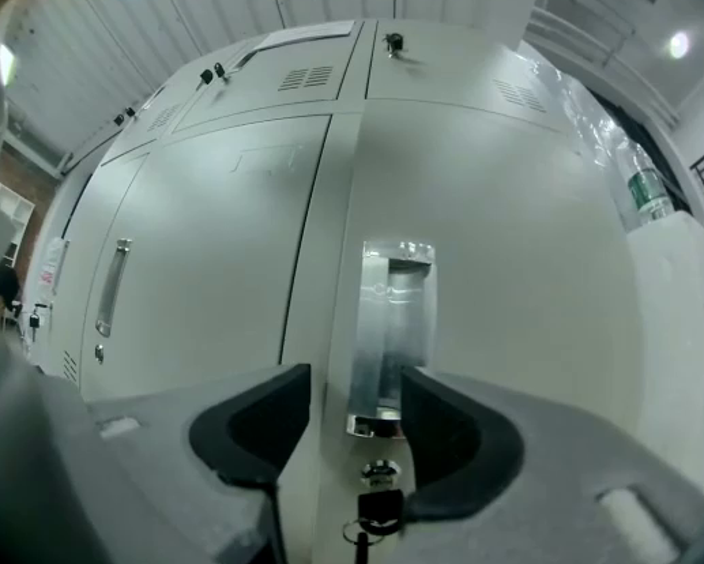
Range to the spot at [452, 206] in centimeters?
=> 13.5
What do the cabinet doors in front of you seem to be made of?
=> They seem to be made of painted sheet metal.
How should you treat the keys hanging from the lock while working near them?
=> Avoid bumping or bending them.
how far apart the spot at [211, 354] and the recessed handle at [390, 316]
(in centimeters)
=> 12.4
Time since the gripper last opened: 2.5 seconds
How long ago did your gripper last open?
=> My gripper last opened 2.5 seconds ago.
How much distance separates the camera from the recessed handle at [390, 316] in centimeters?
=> 11.2
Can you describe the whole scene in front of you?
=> Your gripper's two dark-tipped fingers are open in front of a row of pale grey cabinets with shiny handles and locks. Smaller vented doors run along the top, some with keys in their locks. A corrugated ceiling is visible above, and there is clear plastic wrapping to the right.
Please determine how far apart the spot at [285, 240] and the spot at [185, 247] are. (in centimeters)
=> 9.7
